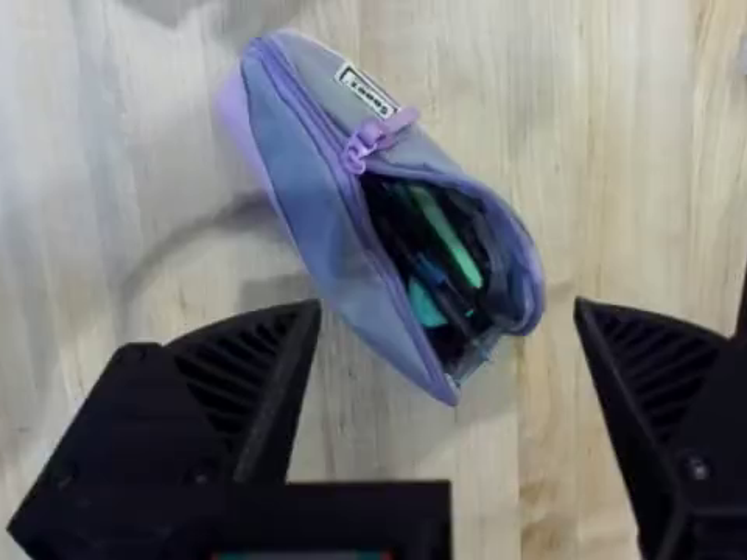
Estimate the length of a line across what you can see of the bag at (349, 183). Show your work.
Real span ≈ 20.4 cm
Edges: (240, 70), (498, 338)
Span in pixels = √((498 - 240)² + (338 - 70)²) = 372 px
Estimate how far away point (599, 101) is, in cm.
38.3
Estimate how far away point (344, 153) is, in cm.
25.9
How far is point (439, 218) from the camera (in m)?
0.33
